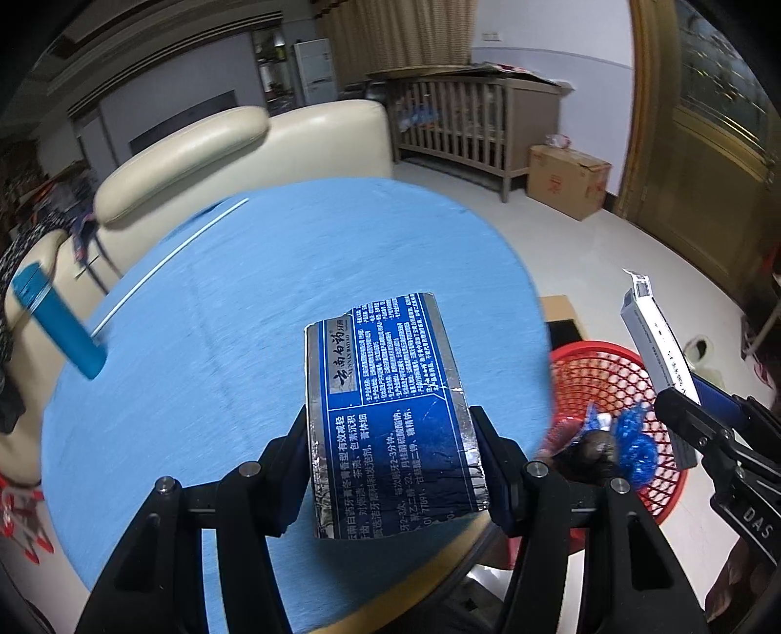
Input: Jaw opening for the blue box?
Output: 5.1 centimetres
